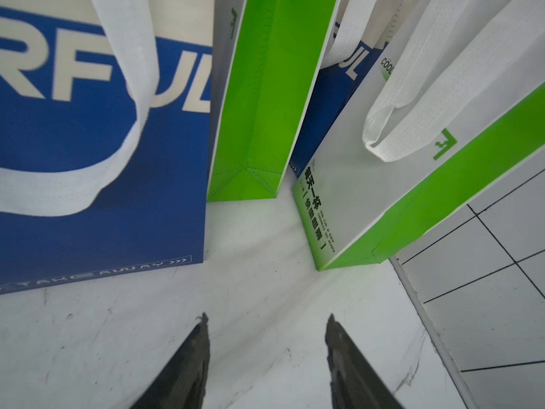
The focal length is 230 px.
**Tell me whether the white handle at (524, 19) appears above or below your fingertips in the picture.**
above

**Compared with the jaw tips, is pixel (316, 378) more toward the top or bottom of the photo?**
bottom

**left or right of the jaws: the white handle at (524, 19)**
right

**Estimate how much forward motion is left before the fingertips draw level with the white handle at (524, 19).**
3.0 inches

